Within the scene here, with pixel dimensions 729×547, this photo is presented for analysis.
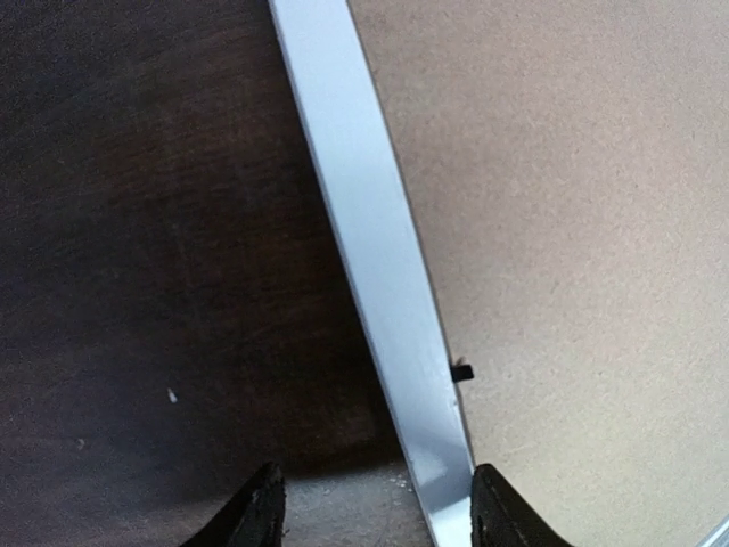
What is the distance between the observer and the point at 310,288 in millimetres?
92

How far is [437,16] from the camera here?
0.267 ft

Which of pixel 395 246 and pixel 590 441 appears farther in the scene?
pixel 590 441

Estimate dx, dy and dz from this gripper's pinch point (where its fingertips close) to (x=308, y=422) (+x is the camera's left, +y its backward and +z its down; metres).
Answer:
(0.019, -0.004, -0.016)

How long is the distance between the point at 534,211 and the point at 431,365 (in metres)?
0.049

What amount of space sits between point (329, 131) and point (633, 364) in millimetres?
120

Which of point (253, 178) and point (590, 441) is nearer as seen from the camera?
point (253, 178)

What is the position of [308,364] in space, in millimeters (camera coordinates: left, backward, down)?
(17, -95, 20)

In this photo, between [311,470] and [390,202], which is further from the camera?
[311,470]

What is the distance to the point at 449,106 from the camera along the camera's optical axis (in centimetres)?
8.6

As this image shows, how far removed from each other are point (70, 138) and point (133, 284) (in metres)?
0.043

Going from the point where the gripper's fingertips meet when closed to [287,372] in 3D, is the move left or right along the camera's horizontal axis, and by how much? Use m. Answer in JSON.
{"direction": "left", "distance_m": 0.023}

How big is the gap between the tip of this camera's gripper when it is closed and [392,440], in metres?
0.014

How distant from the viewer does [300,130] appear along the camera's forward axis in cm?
8.5

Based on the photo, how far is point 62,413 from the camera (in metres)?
0.084

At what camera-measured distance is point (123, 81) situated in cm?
7.4

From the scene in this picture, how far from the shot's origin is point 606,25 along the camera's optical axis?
0.091 metres

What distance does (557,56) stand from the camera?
0.090 metres

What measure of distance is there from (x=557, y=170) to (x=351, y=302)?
0.217ft

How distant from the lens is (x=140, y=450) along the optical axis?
9.0 centimetres

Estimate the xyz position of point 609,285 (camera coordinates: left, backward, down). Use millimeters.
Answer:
(-72, -102, 0)

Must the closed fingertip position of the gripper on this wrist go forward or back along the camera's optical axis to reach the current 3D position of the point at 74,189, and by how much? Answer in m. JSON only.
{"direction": "back", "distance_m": 0.017}

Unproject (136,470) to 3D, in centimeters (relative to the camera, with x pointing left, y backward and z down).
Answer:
(7.1, -9.1, 5.5)

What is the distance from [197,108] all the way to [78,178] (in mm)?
37

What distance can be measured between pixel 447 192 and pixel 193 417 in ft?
0.290
